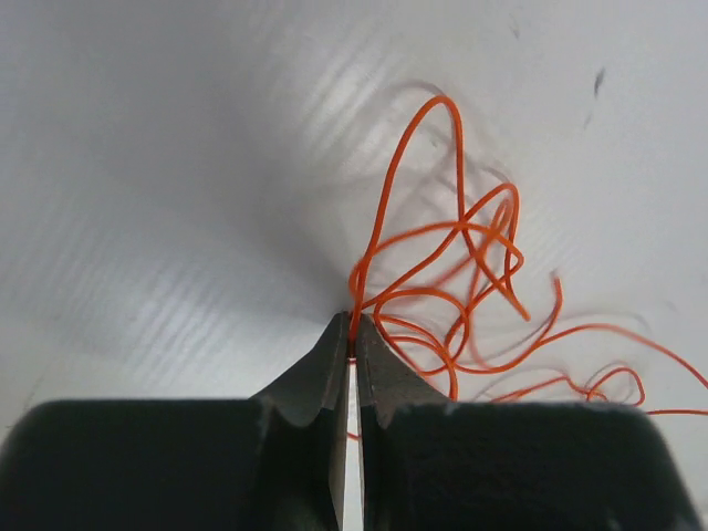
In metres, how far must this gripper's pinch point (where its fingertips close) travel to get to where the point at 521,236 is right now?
0.071

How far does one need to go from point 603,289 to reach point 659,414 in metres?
0.152

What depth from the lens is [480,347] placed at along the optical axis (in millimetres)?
182

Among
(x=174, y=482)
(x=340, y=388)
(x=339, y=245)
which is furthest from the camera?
(x=339, y=245)

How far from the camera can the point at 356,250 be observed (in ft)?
0.449

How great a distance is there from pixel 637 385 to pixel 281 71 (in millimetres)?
251

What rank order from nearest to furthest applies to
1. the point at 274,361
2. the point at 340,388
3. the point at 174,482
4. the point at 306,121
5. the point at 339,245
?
the point at 174,482 < the point at 340,388 < the point at 306,121 < the point at 339,245 < the point at 274,361

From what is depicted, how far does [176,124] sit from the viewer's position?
0.103 metres

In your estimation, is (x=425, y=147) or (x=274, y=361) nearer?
(x=425, y=147)

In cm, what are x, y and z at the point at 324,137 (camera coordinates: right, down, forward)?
(-0.4, -3.5, 11.3)

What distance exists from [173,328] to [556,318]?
151mm

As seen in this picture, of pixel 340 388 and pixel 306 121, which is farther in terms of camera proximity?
pixel 306 121

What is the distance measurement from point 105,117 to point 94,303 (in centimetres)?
5.4

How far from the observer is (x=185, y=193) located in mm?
113

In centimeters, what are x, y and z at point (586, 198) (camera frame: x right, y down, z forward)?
(8.4, -2.6, 14.7)

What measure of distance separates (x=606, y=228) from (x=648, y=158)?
0.088ft

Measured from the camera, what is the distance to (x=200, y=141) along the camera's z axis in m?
0.107

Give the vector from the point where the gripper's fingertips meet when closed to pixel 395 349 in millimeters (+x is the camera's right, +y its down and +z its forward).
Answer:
(23, 12, 19)

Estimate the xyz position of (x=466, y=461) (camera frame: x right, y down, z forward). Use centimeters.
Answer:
(0.9, 1.3, 3.0)

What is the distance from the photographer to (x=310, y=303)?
145 mm

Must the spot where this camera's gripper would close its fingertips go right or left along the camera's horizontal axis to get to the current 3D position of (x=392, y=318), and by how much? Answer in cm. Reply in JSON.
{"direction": "right", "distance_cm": 2.0}

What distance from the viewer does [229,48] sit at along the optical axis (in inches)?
3.80

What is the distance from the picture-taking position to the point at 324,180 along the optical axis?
12.1 centimetres

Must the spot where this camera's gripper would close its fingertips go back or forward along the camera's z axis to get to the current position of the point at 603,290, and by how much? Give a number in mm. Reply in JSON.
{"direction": "forward", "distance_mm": 30}

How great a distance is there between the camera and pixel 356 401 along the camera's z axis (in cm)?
7.7
